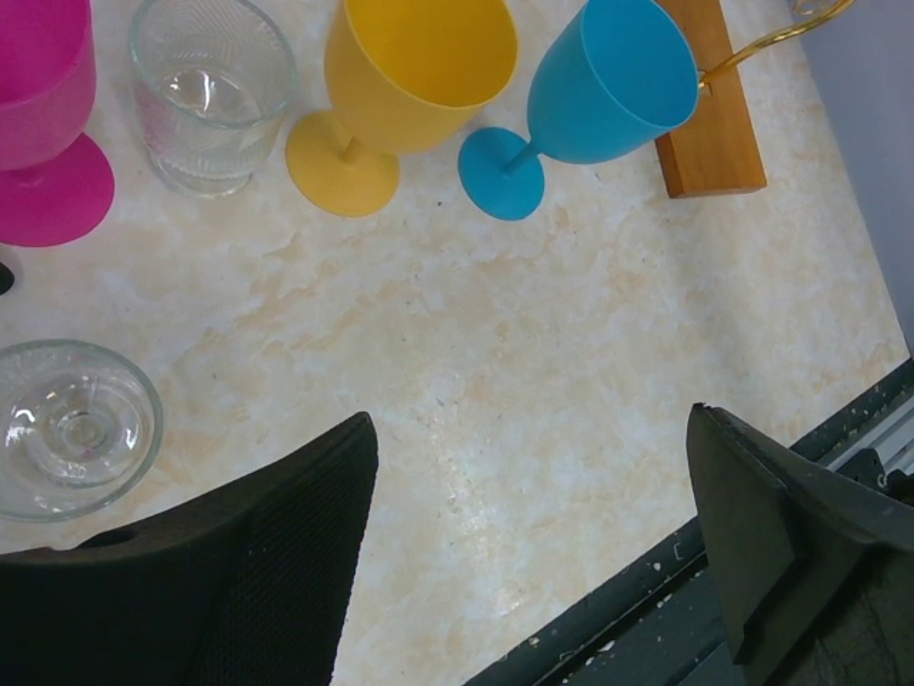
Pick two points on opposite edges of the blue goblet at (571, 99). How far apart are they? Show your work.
Physical size ≈ 18.3 cm
Endpoints: (458, 167), (682, 34)
Apparent size = √((682 − 458)² + (167 − 34)²) = 261 px
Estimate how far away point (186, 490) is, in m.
0.340
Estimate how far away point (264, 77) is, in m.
0.302
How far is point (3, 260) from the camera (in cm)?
31.4
